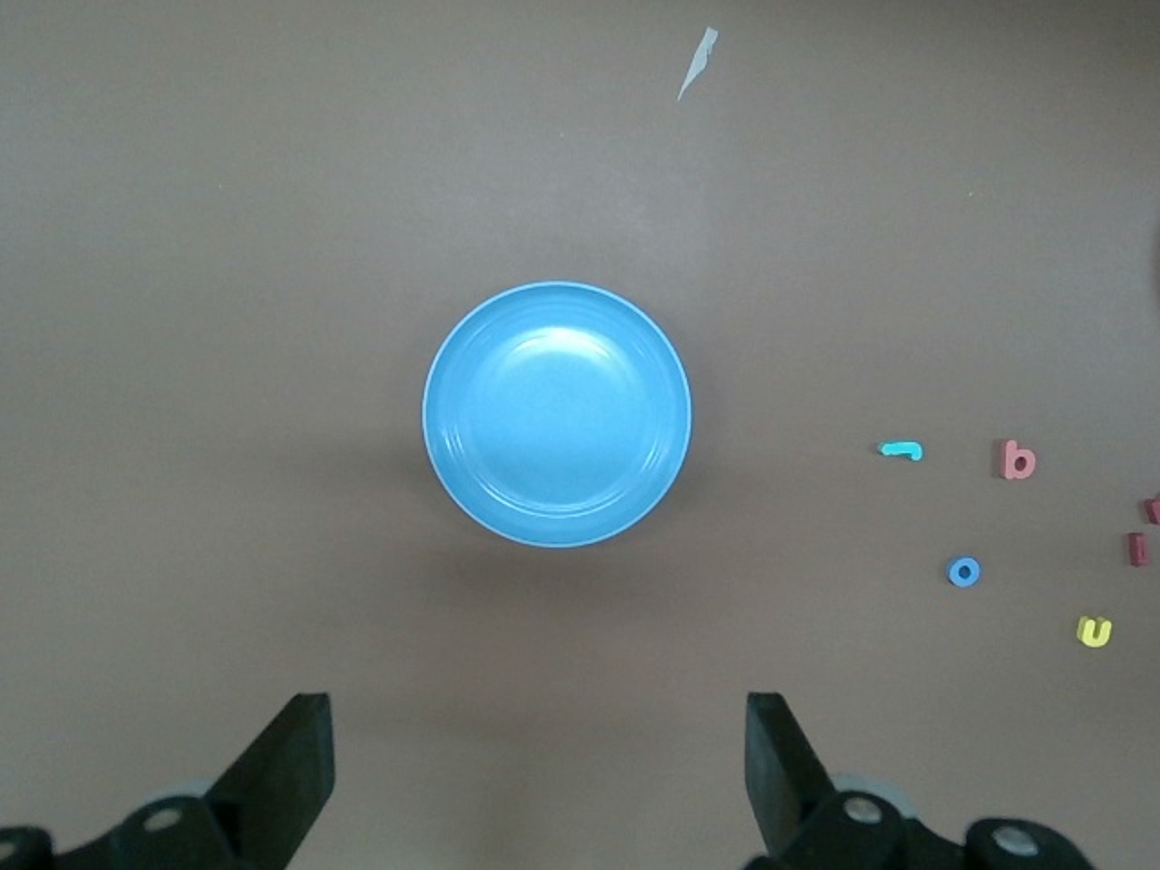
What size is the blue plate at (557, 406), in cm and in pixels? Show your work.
Real size ≈ 19.7 cm
Edges: (463, 508), (650, 321)
Apparent size = √((650 - 463)² + (508 - 321)²) = 264 px
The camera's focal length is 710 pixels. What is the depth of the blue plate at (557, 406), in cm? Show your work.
Distance = focal length · real size / apparent size = 710 · 19.7 / 264 = 53.0 cm
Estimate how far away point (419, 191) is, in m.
0.510
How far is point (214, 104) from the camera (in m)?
0.494
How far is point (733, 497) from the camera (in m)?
0.558
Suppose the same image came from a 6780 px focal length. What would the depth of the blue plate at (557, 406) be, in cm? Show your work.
Distance = focal length · real size / apparent size = 6780 · 19.7 / 264 = 505.9 cm
